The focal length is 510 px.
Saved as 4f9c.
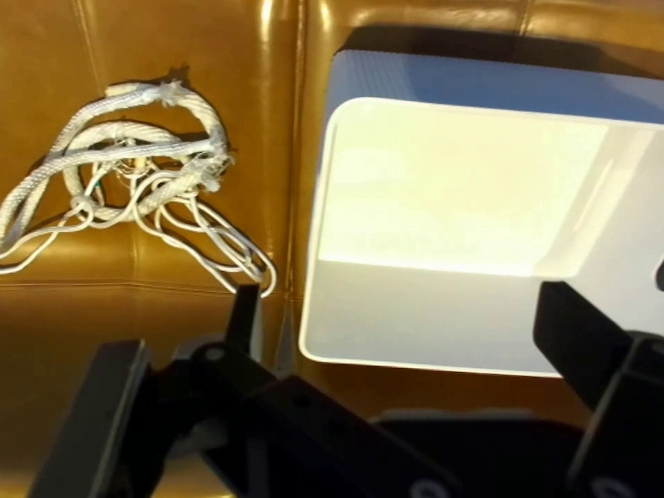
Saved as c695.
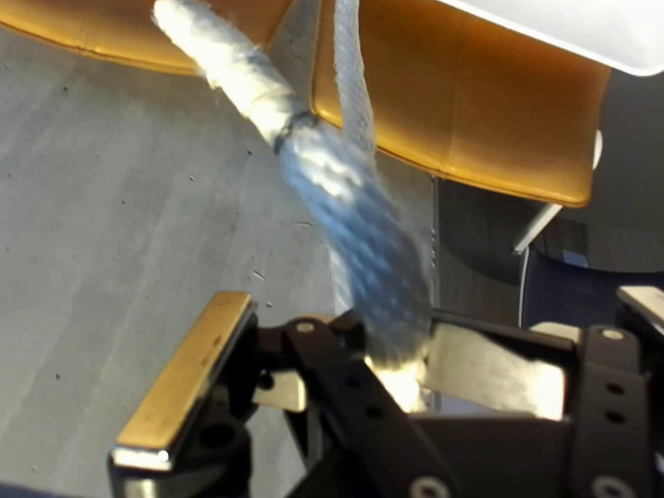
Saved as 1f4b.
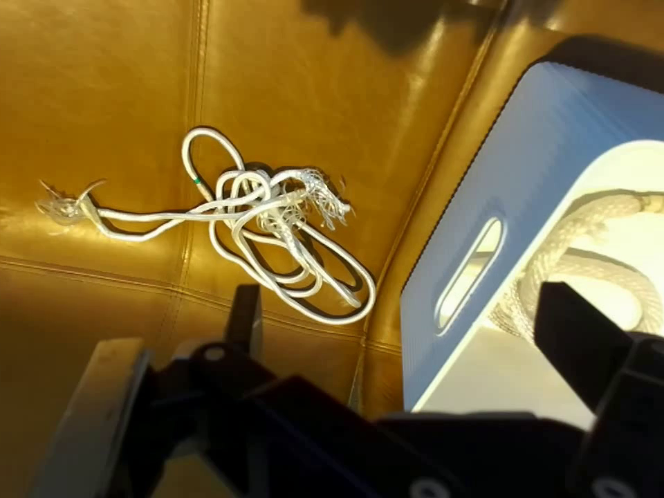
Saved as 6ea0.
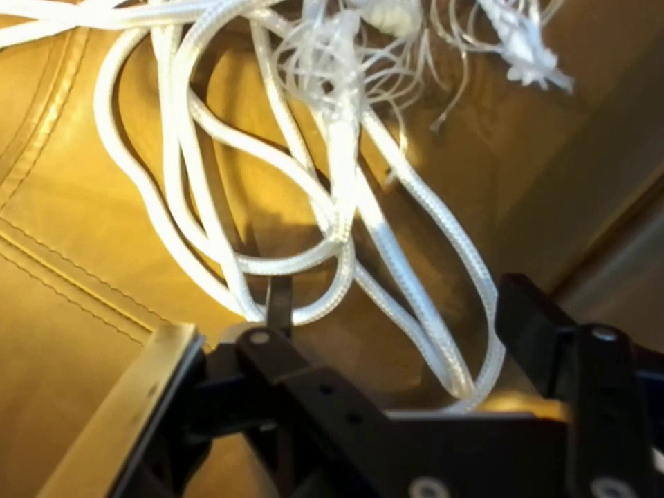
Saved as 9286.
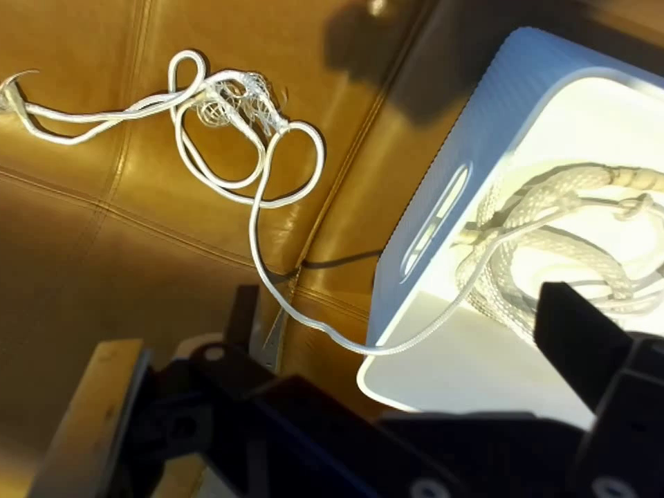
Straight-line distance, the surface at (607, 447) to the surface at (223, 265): 46 cm.
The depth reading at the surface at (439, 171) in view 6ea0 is 18 cm.
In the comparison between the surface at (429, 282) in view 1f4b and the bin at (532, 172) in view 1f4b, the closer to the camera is the bin at (532, 172) in view 1f4b.
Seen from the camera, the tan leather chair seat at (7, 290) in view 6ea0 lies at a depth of 19 cm.
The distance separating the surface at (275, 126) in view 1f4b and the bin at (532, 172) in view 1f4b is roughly 22 cm.
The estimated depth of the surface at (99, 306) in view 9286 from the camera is 45 cm.
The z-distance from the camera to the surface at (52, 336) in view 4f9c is 62 cm.
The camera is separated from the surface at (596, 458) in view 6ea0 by 8 cm.
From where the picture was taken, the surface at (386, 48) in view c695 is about 61 cm away.
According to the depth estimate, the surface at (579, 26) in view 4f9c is 51 cm from the camera.
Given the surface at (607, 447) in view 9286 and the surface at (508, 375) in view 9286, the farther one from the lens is the surface at (508, 375) in view 9286.
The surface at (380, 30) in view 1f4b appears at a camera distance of 39 cm.
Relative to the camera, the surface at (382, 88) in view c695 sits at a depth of 59 cm.
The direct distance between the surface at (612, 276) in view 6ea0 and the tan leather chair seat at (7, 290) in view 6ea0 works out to 23 cm.
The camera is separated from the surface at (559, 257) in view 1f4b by 50 cm.
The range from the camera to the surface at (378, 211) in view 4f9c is 62 cm.
